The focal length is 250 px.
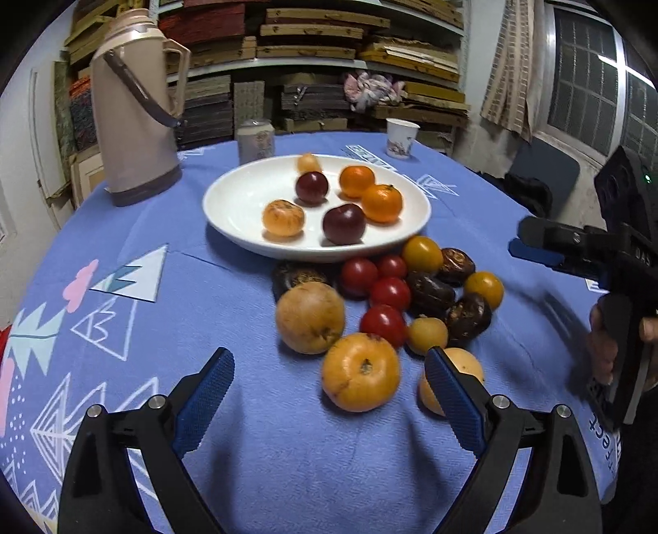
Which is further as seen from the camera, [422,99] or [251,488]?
[422,99]

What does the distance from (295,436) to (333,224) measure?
165 millimetres

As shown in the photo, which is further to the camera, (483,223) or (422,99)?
(422,99)

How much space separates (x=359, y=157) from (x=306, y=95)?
3.234 ft

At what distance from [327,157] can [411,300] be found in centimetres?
28.5

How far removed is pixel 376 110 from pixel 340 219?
1.300 metres

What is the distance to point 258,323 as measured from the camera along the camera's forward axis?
179mm

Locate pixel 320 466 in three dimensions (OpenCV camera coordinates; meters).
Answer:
(-0.005, 0.101, 0.110)

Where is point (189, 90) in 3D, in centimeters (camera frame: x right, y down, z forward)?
(-72.2, -97.0, 87.6)

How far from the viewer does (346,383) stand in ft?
0.384

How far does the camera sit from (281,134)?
1219mm

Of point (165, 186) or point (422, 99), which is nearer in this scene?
point (165, 186)

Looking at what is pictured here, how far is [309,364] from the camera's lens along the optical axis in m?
0.158

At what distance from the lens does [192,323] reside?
17.3cm

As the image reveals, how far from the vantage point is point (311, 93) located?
1102 millimetres

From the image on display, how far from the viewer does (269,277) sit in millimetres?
213

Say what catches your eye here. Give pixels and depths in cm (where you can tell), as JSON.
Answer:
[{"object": "drink can", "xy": [256, 140], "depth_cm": 34.9}, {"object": "white plate", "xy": [230, 222]}, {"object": "paper cup", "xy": [401, 138], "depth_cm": 46.5}, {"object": "large orange fruit", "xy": [360, 378], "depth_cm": 11.9}, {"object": "beige thermos", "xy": [132, 111]}]

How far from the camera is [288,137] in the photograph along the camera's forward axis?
58.1 centimetres
